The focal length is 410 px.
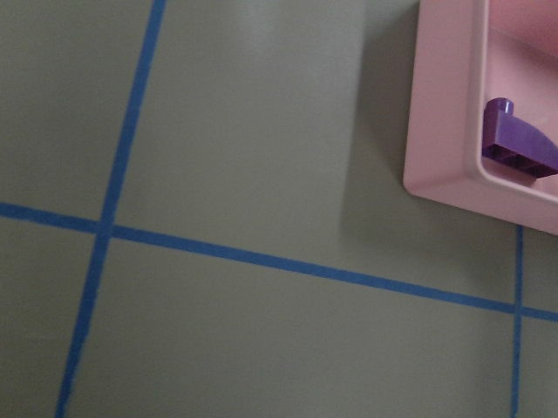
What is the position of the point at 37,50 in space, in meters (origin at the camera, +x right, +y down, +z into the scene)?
(-0.178, -0.119, 0.298)

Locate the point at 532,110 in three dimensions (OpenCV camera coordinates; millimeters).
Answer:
(287, -115, 459)

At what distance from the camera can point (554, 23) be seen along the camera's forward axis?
0.433m

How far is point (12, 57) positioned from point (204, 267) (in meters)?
0.208

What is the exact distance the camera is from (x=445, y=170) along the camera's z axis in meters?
0.313

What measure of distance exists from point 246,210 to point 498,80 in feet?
1.069

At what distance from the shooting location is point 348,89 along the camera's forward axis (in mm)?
383

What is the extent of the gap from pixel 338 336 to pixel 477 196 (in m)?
0.164

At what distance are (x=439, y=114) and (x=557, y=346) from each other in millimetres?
292

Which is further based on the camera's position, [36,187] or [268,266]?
[268,266]

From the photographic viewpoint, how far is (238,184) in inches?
13.22

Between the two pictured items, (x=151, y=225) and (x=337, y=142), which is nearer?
(x=151, y=225)

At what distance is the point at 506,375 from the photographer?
40.1cm

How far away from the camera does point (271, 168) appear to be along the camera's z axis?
0.347 m

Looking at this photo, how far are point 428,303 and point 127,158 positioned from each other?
29.4cm

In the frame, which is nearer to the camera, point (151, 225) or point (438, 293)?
point (151, 225)

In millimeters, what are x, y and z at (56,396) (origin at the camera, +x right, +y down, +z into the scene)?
(-152, 126, 275)

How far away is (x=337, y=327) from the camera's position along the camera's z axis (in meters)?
0.348

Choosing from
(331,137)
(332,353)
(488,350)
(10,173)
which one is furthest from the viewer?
(488,350)

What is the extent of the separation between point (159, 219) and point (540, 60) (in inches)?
18.51

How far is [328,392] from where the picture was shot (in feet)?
1.109

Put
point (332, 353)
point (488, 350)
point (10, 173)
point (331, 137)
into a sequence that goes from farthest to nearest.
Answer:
point (488, 350), point (331, 137), point (332, 353), point (10, 173)

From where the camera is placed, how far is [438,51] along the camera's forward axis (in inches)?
13.91
